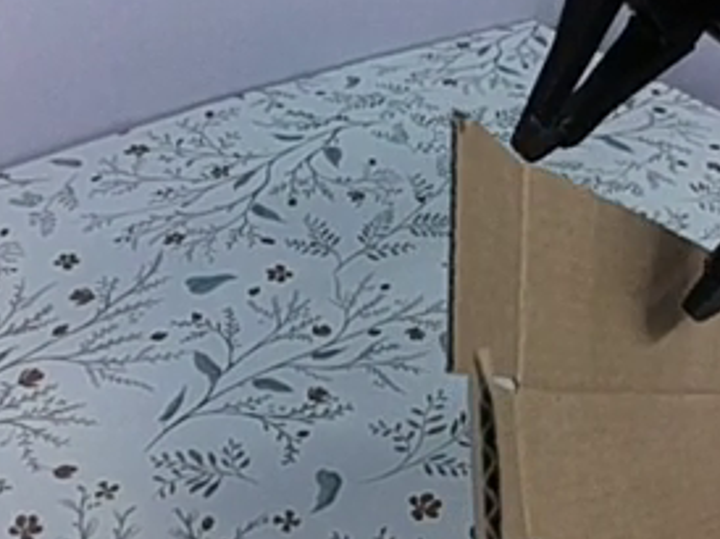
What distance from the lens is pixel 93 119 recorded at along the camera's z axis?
2.289ft

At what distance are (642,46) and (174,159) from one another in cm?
49.3

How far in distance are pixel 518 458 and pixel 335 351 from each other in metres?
0.352

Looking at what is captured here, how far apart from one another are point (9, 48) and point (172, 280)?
0.227 meters

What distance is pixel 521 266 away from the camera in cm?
18.1

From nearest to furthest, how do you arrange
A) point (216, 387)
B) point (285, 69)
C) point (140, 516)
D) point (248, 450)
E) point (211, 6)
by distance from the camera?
point (140, 516) < point (248, 450) < point (216, 387) < point (211, 6) < point (285, 69)

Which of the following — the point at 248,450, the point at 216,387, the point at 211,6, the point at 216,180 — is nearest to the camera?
the point at 248,450

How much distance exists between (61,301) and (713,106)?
670 millimetres

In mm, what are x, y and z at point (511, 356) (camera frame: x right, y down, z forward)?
(30, 17, 176)

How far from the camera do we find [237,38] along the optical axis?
29.31 inches

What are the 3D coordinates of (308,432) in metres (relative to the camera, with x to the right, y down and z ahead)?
(-0.028, 0.086, 0.469)

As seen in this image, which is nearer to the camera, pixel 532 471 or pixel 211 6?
pixel 532 471

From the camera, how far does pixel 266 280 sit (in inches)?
22.41

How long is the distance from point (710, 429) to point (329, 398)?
263 mm

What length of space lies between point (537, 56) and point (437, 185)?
0.950 feet

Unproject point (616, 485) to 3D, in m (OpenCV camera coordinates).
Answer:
(0.060, 0.052, 0.203)

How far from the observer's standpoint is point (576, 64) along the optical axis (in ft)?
0.803

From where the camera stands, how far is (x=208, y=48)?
0.732m

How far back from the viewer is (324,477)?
17.54 inches

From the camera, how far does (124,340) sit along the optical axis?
518mm

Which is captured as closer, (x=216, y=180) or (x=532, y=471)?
(x=532, y=471)

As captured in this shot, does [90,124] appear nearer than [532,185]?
No

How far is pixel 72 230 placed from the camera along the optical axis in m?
0.601
